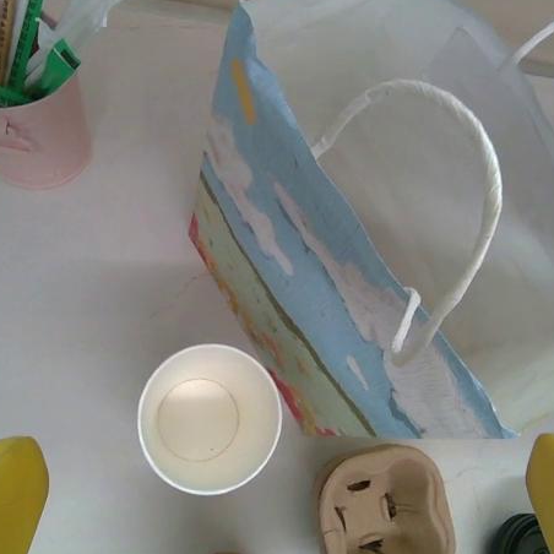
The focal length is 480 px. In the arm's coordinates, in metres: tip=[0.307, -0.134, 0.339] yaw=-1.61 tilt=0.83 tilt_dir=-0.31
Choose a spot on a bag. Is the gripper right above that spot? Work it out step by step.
Bag: pixel (387, 170)
Spot straight below the gripper: (178, 454)
Offset right in the picture: about 0.125 m
Offset up in the picture: about 0.186 m
Picture right, in the arm's axes = (cos(yaw), sin(yaw)) = (cos(-1.61), sin(-1.61)) = (-0.039, -0.999)
Picture up, in the arm's axes = (-sin(yaw), cos(yaw)) = (0.999, -0.039)
Move = offset right * picture right + offset up * picture up = 0.125 * (-0.039, -0.999) + 0.186 * (0.999, -0.039) = (0.181, -0.132) m
New position = tip + move = (0.307, -0.134) + (0.181, -0.132) = (0.488, -0.266) m
Length of the move = sqrt(0.181^2 + (-0.132)^2) = 0.224 m
Lined up (within 0.02 m)? 0.224 >= 0.02, so no
